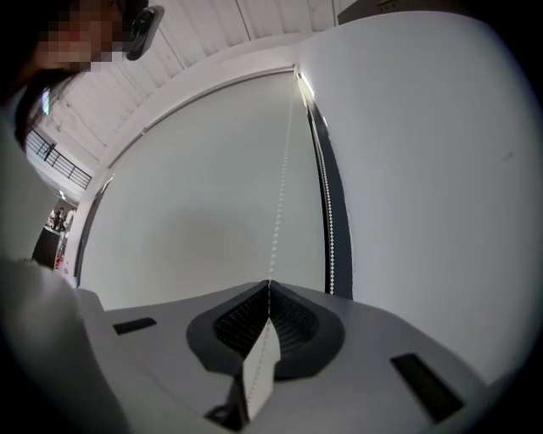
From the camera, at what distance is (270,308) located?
0.097 metres

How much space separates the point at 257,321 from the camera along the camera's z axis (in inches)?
3.29

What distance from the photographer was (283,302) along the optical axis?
84 millimetres

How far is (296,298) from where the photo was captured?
0.077 m

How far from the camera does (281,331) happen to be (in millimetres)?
84

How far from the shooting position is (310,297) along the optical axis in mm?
77

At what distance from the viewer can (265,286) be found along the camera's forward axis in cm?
9.6

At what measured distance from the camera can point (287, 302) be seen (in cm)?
8.1

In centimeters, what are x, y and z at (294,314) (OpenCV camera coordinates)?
(1.5, 6.5, 7.4)

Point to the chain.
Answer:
(281, 203)
